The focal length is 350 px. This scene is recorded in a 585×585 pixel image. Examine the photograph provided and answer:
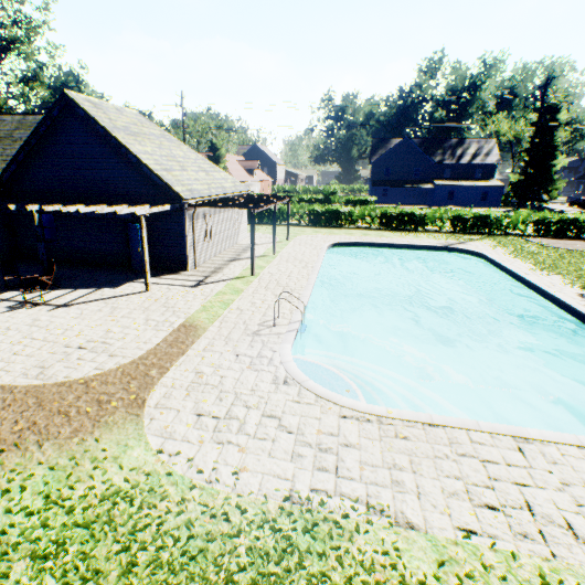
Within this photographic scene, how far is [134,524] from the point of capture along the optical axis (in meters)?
4.61

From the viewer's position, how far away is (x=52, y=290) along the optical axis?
1345cm

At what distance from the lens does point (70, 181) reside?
53.4 feet

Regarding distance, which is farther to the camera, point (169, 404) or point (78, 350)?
point (78, 350)

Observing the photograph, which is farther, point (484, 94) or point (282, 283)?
point (484, 94)

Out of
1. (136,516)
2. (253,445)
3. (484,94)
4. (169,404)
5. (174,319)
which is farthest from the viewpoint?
(484,94)

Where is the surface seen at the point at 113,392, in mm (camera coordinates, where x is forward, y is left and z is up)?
(7424, 3904, -2168)

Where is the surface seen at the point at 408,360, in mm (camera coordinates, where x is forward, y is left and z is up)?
(14218, -4517, -2664)

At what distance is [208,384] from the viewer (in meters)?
7.89

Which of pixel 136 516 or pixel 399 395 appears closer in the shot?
pixel 136 516

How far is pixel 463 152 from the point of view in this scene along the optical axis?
210 feet

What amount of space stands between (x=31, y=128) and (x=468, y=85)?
8378 cm

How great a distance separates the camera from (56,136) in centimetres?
1571

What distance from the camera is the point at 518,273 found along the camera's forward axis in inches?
729

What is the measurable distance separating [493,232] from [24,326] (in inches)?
1324

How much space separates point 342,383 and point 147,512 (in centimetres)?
489

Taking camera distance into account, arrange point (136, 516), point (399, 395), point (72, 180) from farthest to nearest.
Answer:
point (72, 180)
point (399, 395)
point (136, 516)

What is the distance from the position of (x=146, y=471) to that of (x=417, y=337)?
45.2 ft

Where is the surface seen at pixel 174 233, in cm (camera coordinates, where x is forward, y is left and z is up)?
(1628, 557, 278)

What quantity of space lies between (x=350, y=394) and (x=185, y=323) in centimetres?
569

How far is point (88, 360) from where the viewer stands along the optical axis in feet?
28.2

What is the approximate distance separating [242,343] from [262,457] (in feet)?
13.9

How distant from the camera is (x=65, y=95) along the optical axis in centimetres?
1458
